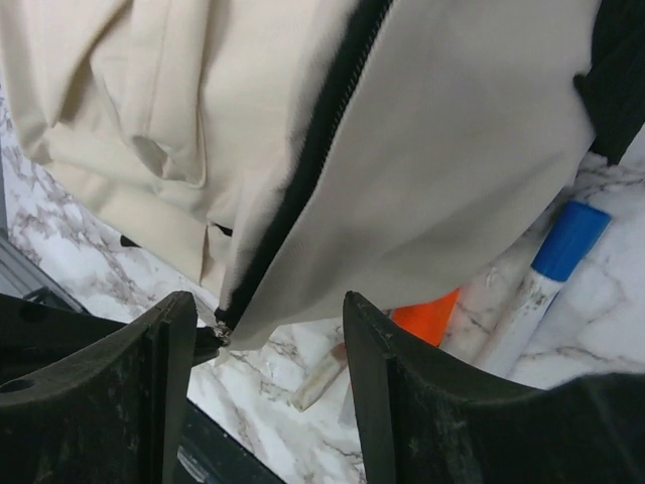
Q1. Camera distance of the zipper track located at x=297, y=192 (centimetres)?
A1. I'd say 12.3 cm.

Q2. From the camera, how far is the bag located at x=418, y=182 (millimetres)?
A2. Looks like 141 mm.

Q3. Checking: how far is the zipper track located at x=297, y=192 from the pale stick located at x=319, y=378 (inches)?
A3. Roughly 6.9 in.

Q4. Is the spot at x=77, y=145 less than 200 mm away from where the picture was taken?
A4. No

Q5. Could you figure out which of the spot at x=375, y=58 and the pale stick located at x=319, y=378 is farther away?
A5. My answer is the pale stick located at x=319, y=378.

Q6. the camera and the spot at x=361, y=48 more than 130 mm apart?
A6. No

